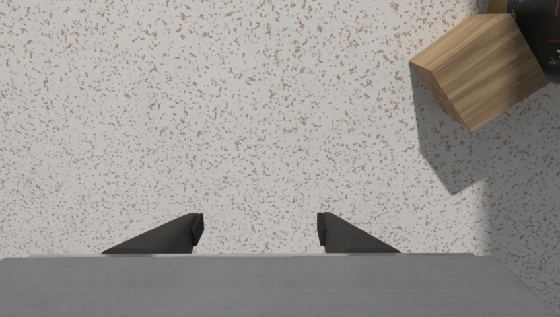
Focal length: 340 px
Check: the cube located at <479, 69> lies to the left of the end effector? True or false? false
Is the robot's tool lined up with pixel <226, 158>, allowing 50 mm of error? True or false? true
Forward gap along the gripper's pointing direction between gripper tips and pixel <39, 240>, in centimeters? 5.4 cm
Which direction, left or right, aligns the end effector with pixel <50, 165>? left
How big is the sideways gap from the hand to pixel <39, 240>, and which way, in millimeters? left by 142 mm
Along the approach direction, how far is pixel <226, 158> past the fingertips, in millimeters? 38 mm
